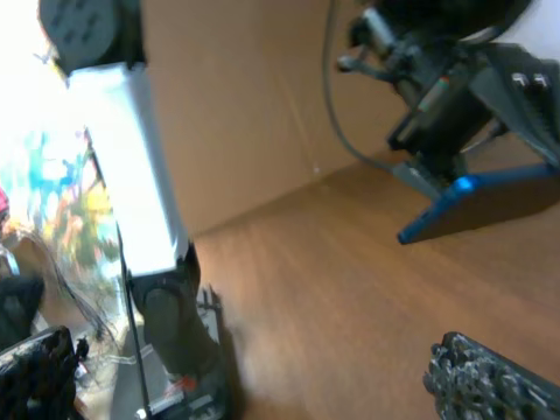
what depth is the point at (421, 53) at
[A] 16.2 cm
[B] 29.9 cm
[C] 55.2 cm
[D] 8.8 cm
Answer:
B
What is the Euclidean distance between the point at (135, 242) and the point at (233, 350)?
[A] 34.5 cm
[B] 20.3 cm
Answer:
B
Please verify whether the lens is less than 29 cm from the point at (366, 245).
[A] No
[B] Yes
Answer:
A
